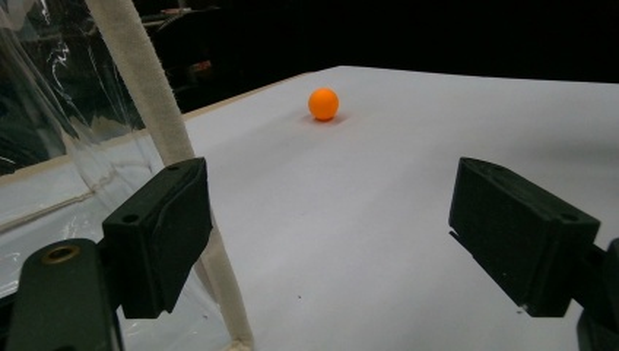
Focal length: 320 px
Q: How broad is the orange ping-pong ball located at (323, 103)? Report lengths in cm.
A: Around 3.8 centimeters.
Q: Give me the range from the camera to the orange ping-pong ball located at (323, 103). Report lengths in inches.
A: Around 15.9 inches.
